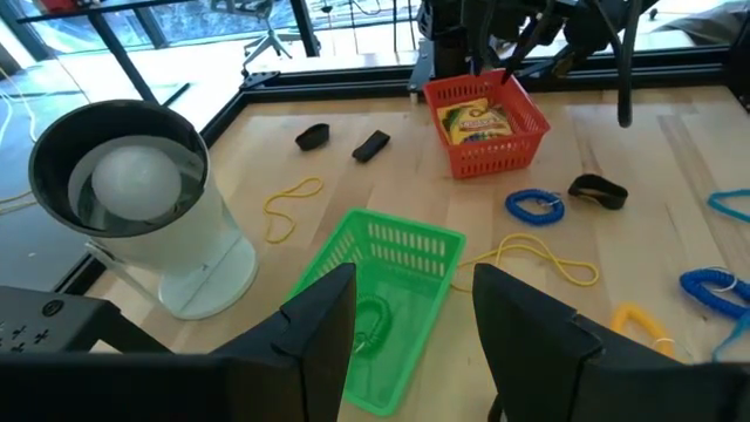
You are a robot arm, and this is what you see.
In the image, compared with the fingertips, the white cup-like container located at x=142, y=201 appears higher.
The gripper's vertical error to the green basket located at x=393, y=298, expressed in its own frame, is 134 millimeters down.
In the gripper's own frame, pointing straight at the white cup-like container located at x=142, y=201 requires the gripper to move down.
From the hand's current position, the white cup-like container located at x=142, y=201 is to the left.
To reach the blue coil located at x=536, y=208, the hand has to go right.
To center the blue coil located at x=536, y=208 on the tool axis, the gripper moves 153 millimeters right and 72 millimeters down.
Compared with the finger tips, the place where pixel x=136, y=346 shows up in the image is lower.
